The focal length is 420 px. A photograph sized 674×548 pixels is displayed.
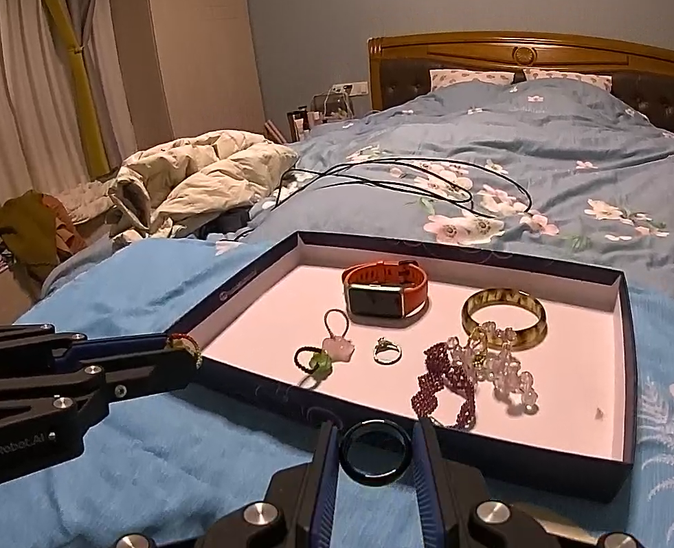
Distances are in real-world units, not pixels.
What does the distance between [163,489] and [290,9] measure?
298.0 centimetres

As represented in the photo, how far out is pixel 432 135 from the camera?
1060 millimetres

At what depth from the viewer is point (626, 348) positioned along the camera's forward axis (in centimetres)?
20.9

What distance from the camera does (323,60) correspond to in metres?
2.548

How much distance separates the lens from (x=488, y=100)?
65.97 inches

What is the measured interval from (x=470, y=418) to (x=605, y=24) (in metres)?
2.314

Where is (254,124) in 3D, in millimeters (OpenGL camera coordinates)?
(-612, 1108, -2929)

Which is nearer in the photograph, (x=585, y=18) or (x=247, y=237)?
(x=247, y=237)

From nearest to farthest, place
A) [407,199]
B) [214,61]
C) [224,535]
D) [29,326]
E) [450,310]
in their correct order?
[224,535] < [29,326] < [450,310] < [407,199] < [214,61]

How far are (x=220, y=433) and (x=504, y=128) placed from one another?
46.42 inches

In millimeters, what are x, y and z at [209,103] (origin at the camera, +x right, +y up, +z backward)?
(-850, 1141, -2547)

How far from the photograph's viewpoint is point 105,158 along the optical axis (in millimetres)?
2297

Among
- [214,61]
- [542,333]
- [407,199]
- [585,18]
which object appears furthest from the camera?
[214,61]

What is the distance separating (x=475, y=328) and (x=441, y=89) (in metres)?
2.023

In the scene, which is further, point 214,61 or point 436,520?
point 214,61

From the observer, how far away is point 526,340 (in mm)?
258

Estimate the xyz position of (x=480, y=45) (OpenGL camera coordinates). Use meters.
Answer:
(0.726, 1.250, -1.933)

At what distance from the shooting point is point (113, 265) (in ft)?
1.689

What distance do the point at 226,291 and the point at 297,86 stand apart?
2756 millimetres

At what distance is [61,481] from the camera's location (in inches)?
8.09

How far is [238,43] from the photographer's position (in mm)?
2621

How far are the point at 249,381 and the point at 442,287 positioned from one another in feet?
0.582

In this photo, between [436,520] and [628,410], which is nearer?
[436,520]
